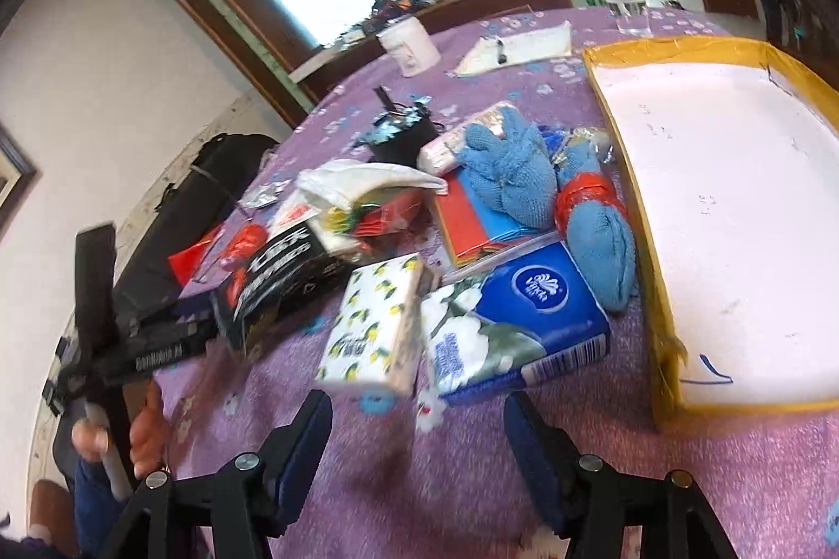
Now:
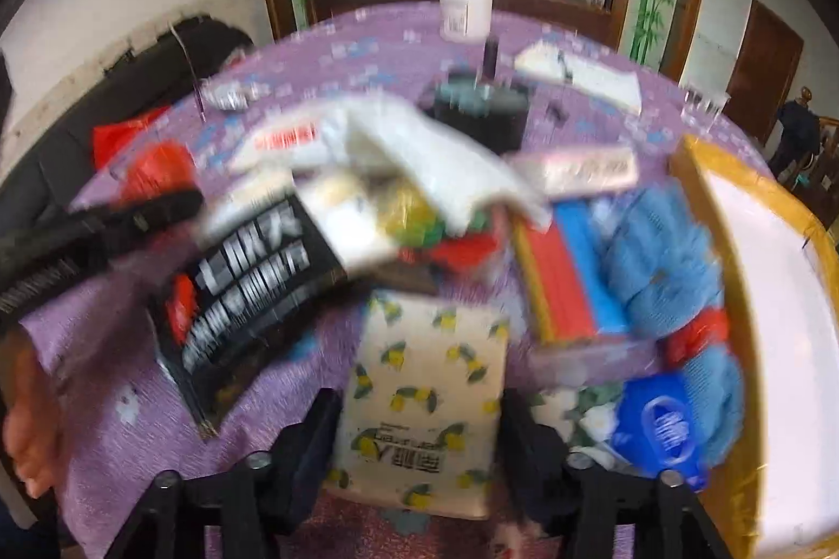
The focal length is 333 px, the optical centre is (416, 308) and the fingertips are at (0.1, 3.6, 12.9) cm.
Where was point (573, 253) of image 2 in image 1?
[468, 196]
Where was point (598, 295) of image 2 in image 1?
[489, 215]
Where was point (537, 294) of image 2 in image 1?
[445, 234]
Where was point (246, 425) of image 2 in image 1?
[286, 376]
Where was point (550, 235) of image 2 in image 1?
[452, 192]
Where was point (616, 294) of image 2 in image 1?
[495, 209]
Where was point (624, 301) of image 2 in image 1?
[502, 210]
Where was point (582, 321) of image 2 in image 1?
[476, 238]
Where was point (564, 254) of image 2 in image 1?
[462, 200]
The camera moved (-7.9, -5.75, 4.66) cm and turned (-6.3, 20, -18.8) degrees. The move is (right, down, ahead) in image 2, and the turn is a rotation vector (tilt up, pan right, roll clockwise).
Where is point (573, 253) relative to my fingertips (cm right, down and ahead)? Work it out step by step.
Same point in image 1: (468, 196)
Lens distortion: small
Corrected for the turn = (468, 196) rotated by (6.3, -20, 18.8) degrees = (393, 160)
Shift in x = 393 - 573 = -180 px
Pixels from centre = 393 - 416 = -23 px
Depth = (focal length × move right - pixels from centre × move ahead) / shift = (333 × (-7.9) - (-23) × 4.66) / (-180) = (-2630.7 - (-107.18)) / (-180) = -2523.52 / (-180) = 14.0 cm
Right of the camera ≈ 7.3 cm
Down from the camera ≈ -2.5 cm
Offset = (right, down, depth) - fingertips = (7.3, -2.5, 14.0) - (0.1, 3.6, 12.9) = (7.2, -6.1, 1.1) cm
Would closing now pinch that exact spot? no
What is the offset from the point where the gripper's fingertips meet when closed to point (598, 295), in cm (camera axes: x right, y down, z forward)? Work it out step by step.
Same point in image 1: (489, 215)
Lens distortion: too large to triangulate
Depth ≈ 12.2 cm
Right of the camera ≈ 7.5 cm
Down from the camera ≈ -0.5 cm
Offset = (right, down, depth) - fingertips = (7.5, -0.5, 12.2) - (0.1, 3.6, 12.9) = (7.4, -4.1, -0.7) cm
Would closing now pinch that exact spot? no
